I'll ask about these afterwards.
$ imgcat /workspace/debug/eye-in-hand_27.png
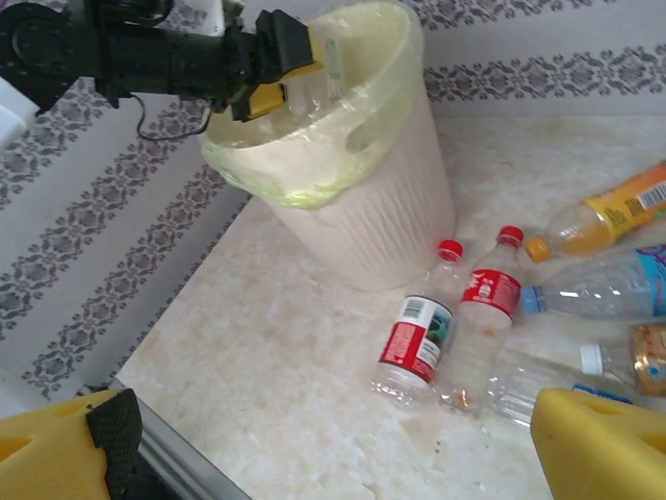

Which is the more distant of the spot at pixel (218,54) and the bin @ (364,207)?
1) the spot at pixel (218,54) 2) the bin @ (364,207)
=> 2
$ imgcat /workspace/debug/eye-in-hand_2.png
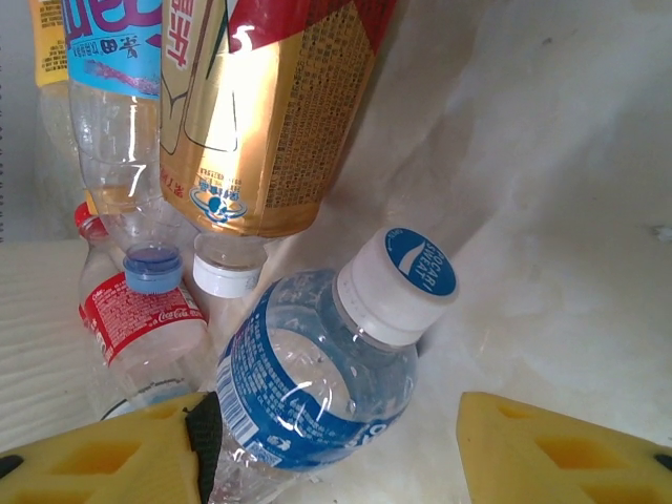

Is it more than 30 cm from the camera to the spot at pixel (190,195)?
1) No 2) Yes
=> 1
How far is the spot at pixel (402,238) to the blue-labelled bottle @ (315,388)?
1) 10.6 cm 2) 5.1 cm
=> 2
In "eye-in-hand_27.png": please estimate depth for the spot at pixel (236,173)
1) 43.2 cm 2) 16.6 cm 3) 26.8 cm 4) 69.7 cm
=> 1
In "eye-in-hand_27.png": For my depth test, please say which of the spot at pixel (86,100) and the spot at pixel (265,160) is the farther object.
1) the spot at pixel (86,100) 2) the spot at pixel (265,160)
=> 1
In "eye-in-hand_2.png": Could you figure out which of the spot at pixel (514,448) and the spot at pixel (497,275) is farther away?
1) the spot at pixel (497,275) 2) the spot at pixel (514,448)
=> 1
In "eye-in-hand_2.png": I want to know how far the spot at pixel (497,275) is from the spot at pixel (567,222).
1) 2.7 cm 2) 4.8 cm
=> 1
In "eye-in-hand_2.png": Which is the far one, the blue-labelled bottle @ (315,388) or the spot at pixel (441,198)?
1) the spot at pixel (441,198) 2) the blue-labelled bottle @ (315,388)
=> 1
